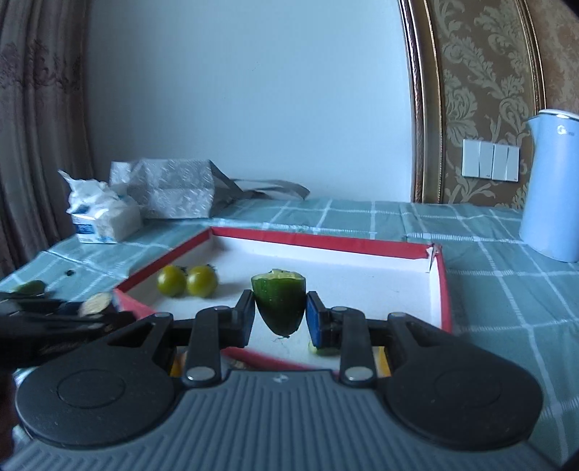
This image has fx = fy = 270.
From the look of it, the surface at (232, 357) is 17 cm from the camera.
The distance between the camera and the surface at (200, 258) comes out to 36 cm.
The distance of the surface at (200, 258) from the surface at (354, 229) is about 24 cm.
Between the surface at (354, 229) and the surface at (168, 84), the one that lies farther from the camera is the surface at (168, 84).
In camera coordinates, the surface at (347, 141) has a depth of 67 cm.
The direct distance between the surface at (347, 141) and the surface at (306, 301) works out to 62 cm.
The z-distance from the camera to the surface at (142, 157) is 89 cm.
